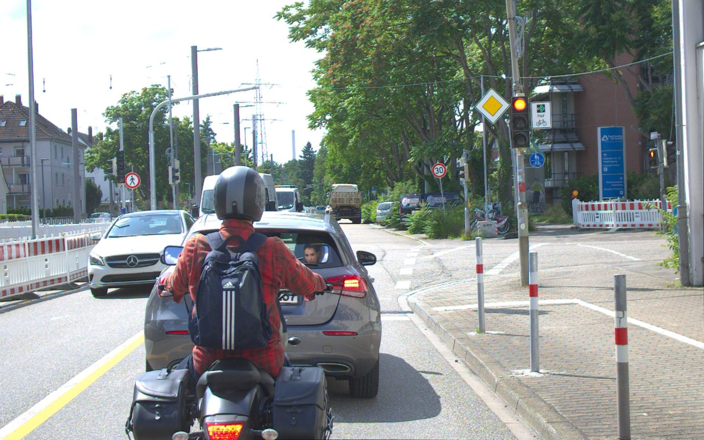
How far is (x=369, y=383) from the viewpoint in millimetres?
9406

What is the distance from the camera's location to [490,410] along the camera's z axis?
30.3 ft

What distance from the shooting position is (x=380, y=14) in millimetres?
53423

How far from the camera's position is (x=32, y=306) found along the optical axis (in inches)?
822

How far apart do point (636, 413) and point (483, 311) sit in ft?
26.5

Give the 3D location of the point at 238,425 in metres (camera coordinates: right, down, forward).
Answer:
(-0.46, 0.86, 5.20)

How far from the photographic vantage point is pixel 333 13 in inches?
2956

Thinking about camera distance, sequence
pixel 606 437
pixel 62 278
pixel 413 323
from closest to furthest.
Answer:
1. pixel 606 437
2. pixel 413 323
3. pixel 62 278

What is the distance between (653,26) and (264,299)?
46.8 m

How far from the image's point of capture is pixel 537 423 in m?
8.49

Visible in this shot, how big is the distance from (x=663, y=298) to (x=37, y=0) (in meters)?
17.3

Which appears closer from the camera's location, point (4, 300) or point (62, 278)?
point (4, 300)

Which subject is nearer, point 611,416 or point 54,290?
point 611,416

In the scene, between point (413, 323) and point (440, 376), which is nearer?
point (440, 376)

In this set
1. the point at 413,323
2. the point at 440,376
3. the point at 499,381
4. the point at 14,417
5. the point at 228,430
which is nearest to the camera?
the point at 228,430

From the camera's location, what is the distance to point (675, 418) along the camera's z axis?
8.05 meters

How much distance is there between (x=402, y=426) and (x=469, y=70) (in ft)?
186

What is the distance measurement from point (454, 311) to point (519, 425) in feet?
25.8

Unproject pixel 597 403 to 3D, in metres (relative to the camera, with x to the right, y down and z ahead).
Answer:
(1.72, 1.30, 8.75)

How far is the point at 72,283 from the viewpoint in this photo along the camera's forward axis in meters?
24.4

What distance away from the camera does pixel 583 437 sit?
7643mm

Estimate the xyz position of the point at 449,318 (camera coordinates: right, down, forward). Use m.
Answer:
(1.24, 1.27, 15.60)

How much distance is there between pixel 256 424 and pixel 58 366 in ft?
24.2
